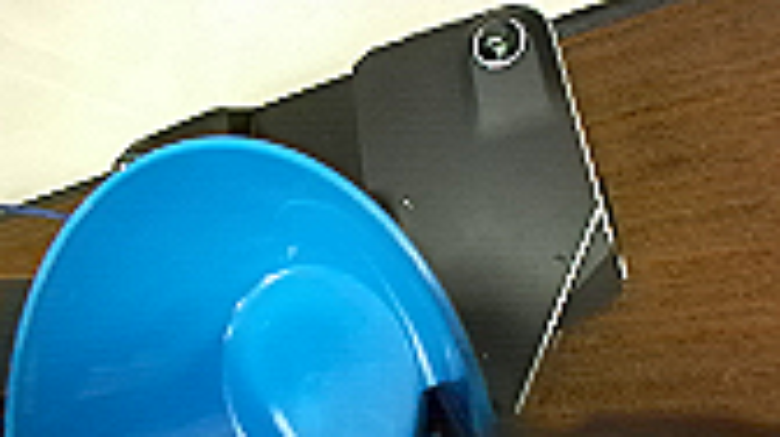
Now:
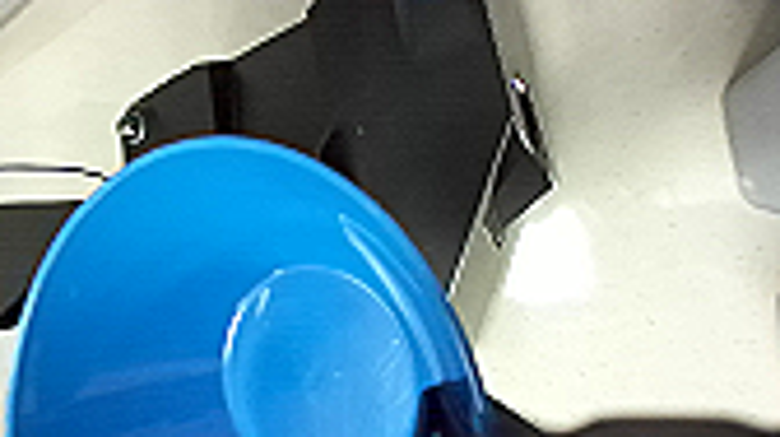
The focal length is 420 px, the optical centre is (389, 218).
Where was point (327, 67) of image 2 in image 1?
[372, 128]
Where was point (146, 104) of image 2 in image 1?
[147, 145]
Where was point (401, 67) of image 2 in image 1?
[462, 137]
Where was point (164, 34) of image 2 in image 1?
[175, 76]
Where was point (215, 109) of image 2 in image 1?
hidden
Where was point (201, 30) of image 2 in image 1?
[216, 76]
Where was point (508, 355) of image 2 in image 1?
out of view
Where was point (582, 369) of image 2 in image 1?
out of view
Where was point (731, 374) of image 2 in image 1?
out of view
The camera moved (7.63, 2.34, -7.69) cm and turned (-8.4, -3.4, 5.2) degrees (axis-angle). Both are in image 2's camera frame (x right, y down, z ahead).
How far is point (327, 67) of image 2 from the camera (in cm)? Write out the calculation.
Match in image 1: (372, 128)
Lens distortion: small
Corrected for the turn = (372, 128) rotated by (8.4, 3.4, -5.2) degrees = (385, 62)
Shift in x = 385 - 327 = 58 px
Pixels from centre = 385 - 389 = -4 px
Depth = (focal length * move right - pixels from centre * move ahead) / shift = (420 * 7.63 - (-4) * (-7.69)) / 58 = (3204.6 - 30.76) / 58 = 3173.84 / 58 = 54.7 cm
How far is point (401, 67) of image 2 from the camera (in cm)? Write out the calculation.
Match in image 1: (462, 137)
Lens distortion: small
Corrected for the turn = (462, 137) rotated by (8.4, 3.4, -5.2) degrees = (481, 62)
Shift in x = 481 - 401 = 80 px
Pixels from centre = 481 - 389 = 92 px
Depth = (focal length * move right - pixels from centre * move ahead) / shift = (420 * 7.63 - 92 * (-7.69)) / 80 = (3204.6 - (-707.48)) / 80 = 3912.08 / 80 = 48.9 cm
